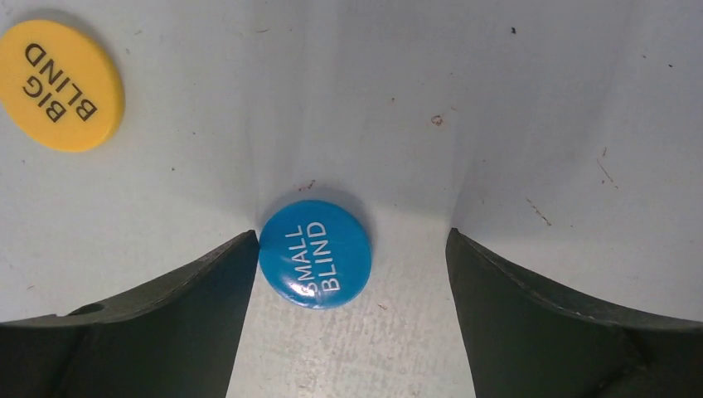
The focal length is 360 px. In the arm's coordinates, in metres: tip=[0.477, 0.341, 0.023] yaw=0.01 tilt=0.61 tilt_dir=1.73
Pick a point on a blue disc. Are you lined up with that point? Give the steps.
Blue disc: at (316, 246)
Where the gripper would land if lowered vertically: (350, 239)
Offset right in the picture ≈ -0.014 m
Offset up in the picture ≈ -0.004 m
Picture right, in the arm's axes = (cos(yaw), sin(yaw)) = (cos(0.01), sin(0.01)) = (1.000, 0.010)
Picture up, in the arm's axes = (-sin(yaw), cos(yaw)) = (-0.010, 1.000)
Move = offset right × picture right + offset up × picture up = -0.014 × (1.000, 0.010) + (-0.004) × (-0.010, 1.000) = (-0.014, -0.004) m
Goal = tip + move = (0.477, 0.341) + (-0.014, -0.004) = (0.463, 0.337) m
Distance to move = √((-0.014)² + (-0.004)²) = 0.015 m
Lined up (within 0.02 m)? 0.015 < 0.02, so yes
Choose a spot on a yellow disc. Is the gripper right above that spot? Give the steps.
Yellow disc: at (62, 94)
Where the gripper would land if lowered vertically: (350, 239)
Offset right in the picture ≈ -0.114 m
Offset up in the picture ≈ 0.058 m
Picture right, in the arm's axes = (cos(yaw), sin(yaw)) = (cos(0.01), sin(0.01)) = (1.000, 0.010)
Picture up, in the arm's axes = (-sin(yaw), cos(yaw)) = (-0.010, 1.000)
Move = offset right × picture right + offset up × picture up = -0.114 × (1.000, 0.010) + 0.058 × (-0.010, 1.000) = (-0.115, 0.057) m
Goal = tip + move = (0.477, 0.341) + (-0.115, 0.057) = (0.362, 0.398) m
Distance to move = √((-0.115)² + 0.057²) = 0.128 m
Lined up (within 0.02 m)? 0.128 ≥ 0.02, so no
